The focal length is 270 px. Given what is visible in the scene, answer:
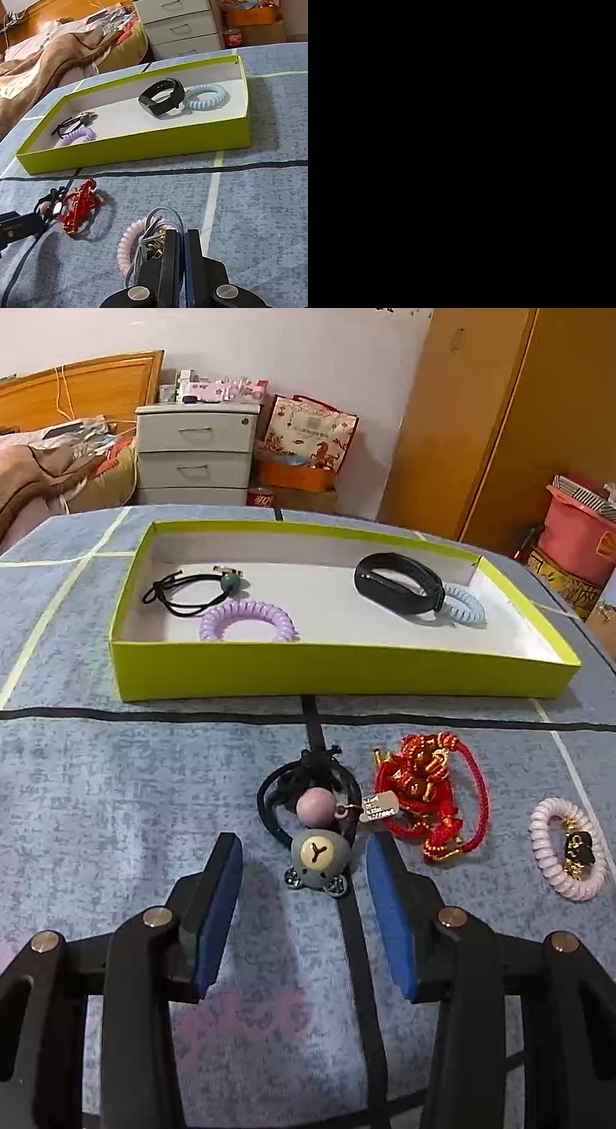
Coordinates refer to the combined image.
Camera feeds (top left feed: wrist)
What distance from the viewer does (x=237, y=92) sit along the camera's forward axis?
314 mm

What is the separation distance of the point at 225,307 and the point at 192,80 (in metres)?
0.328

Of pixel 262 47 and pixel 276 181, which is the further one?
pixel 262 47

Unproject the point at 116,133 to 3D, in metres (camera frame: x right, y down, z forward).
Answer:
(-0.046, -0.025, 0.330)

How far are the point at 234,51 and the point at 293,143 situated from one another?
0.842 ft

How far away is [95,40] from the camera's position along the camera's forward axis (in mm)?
1349

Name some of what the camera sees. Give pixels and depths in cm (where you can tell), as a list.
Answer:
- green tray (136,142): 25.9 cm
- pink coil bracelet (127,242)

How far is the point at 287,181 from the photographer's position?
190 millimetres

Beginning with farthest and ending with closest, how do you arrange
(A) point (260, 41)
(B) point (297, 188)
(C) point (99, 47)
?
(A) point (260, 41) > (C) point (99, 47) > (B) point (297, 188)

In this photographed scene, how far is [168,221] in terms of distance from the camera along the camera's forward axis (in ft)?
0.662

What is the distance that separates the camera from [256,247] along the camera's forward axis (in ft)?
0.529

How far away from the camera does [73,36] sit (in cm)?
129.4

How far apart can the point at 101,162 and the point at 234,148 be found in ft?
0.447

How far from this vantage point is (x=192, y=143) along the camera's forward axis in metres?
0.247

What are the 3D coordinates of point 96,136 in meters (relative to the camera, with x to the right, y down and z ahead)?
(-0.073, -0.023, 0.344)

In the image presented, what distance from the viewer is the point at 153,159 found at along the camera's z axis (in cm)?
26.8

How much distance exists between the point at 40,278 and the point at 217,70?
31.4 centimetres

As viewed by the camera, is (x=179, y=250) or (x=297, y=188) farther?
(x=297, y=188)
